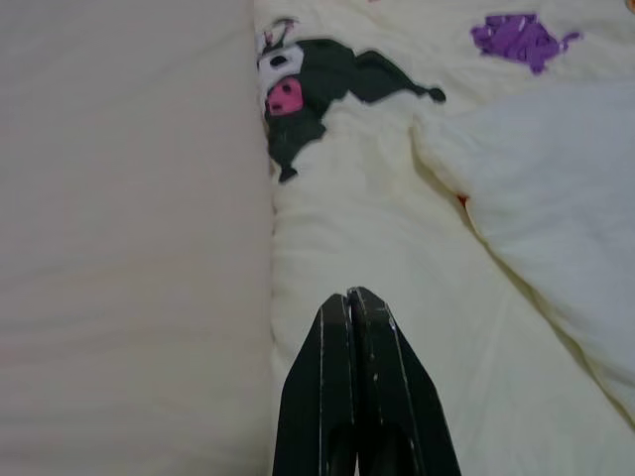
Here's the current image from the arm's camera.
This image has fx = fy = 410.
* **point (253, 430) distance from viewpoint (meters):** 0.234
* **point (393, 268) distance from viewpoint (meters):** 0.251
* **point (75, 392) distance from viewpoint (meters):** 0.252
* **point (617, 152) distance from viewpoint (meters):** 0.280
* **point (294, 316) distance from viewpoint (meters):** 0.234
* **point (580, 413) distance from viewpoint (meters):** 0.206
